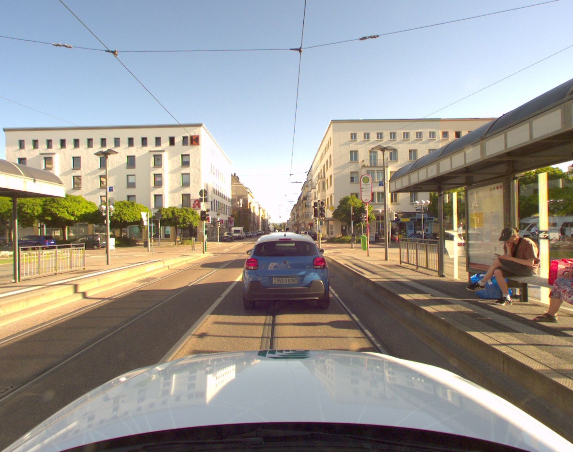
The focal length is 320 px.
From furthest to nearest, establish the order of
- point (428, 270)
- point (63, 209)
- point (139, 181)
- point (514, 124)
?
1. point (139, 181)
2. point (63, 209)
3. point (428, 270)
4. point (514, 124)

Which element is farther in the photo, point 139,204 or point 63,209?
point 139,204

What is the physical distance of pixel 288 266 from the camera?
19.4 feet

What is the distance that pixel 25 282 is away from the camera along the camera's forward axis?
8349 mm

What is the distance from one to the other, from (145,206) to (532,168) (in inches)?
1961

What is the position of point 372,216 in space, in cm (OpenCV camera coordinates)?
(1061, -112, 3964)

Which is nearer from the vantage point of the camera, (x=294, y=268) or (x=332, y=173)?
(x=294, y=268)

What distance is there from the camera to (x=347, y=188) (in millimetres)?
48485

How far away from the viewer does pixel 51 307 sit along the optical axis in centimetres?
643

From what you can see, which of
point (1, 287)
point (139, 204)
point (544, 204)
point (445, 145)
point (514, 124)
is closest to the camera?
point (514, 124)

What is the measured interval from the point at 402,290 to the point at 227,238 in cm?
4635

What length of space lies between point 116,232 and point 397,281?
4963 cm

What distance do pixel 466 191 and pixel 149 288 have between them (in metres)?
8.42

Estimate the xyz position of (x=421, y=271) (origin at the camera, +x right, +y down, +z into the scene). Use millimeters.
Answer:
(3906, 1300, 9296)

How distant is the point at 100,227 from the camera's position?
40.3 m

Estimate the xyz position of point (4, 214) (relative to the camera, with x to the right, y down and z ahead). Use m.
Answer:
(-32.04, -1.29, 35.41)

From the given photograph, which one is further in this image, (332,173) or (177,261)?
(332,173)

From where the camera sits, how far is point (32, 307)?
237 inches

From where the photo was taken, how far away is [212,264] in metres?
14.9

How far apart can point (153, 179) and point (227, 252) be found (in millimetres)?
30380

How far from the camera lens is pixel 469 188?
6998 millimetres

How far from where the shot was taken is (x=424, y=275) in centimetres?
833

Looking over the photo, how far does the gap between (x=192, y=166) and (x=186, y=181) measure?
2331 mm
